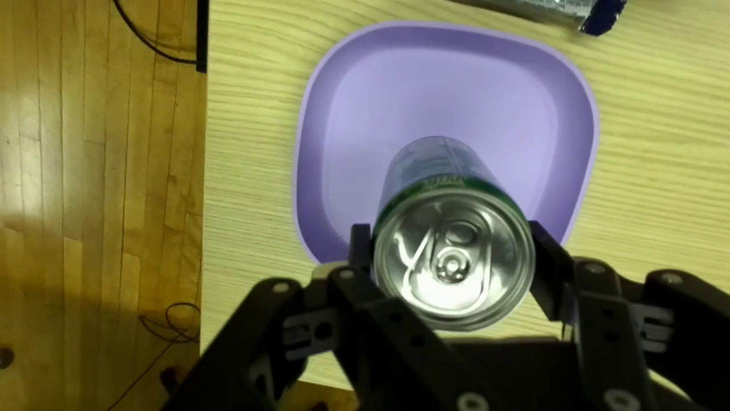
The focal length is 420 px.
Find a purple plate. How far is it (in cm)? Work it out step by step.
Pixel: (414, 80)
Edge pixels: (296, 147), (598, 122)
Span in the image = sqrt((598 - 296)^2 + (147 - 122)^2) = 303 px
Actual span: about 18.3 cm
Distance = focal length * actual span / span in the image = 420 * 18.3 / 303 = 25.4 cm
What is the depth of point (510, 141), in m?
0.280
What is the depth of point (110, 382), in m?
1.423
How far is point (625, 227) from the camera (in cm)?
29.7
